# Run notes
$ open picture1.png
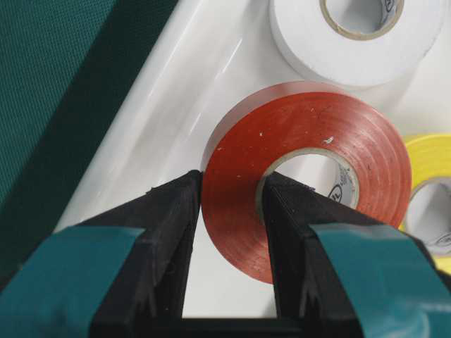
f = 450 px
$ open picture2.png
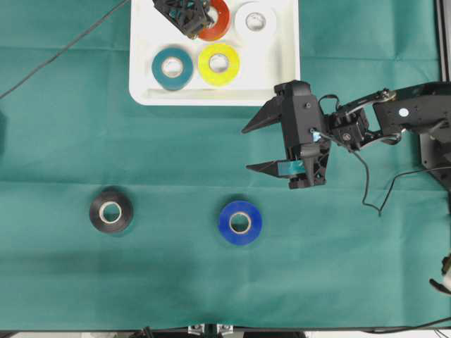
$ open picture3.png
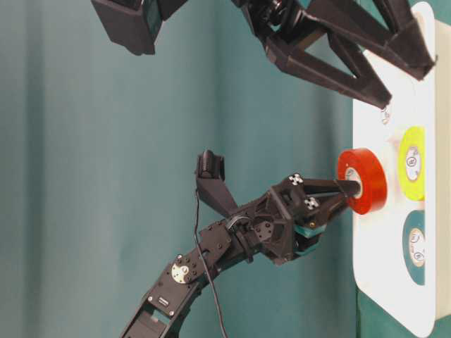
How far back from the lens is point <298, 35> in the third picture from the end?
193 mm
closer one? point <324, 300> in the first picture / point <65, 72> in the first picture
Point <324, 300> in the first picture
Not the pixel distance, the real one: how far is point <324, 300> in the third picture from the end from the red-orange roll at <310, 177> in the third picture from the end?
145 mm
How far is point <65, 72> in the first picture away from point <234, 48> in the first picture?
80 mm
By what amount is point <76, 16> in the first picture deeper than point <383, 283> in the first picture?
135 mm
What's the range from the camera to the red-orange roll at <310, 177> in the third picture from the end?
214 mm
